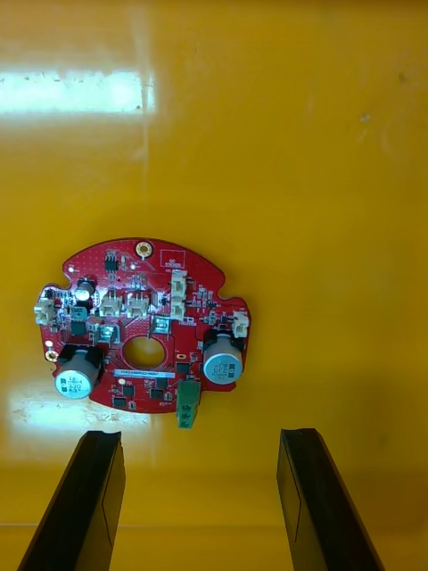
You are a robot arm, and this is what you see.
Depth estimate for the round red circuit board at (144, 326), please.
Close to 15.2 centimetres.
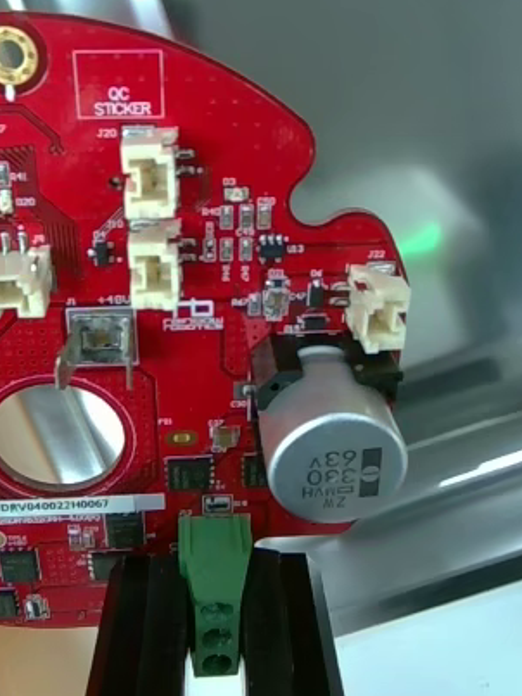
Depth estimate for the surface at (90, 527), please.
Close to 10.9 centimetres.
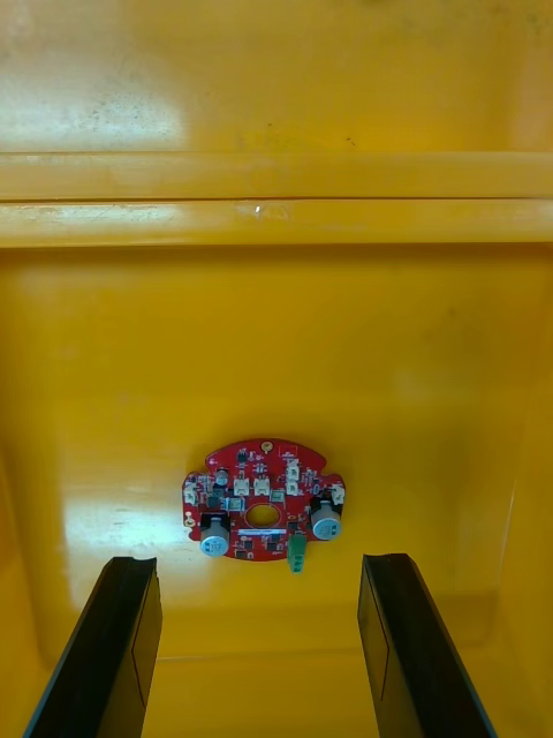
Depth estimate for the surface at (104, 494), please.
Close to 26.1 centimetres.
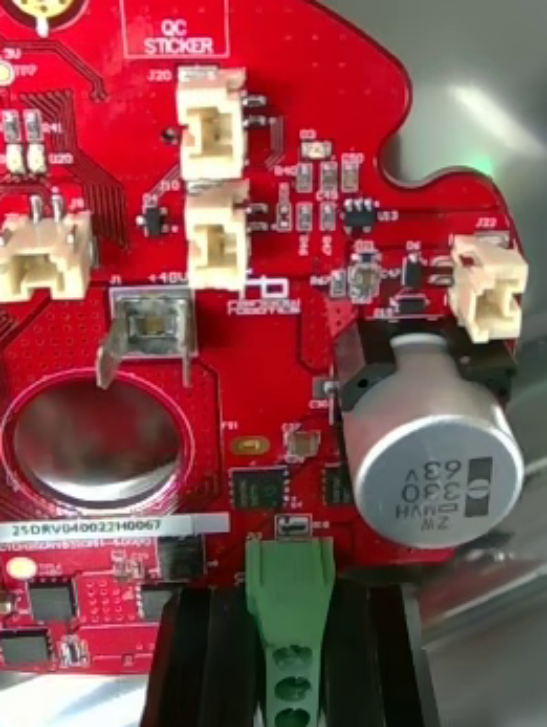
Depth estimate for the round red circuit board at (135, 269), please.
Close to 8.9 centimetres.
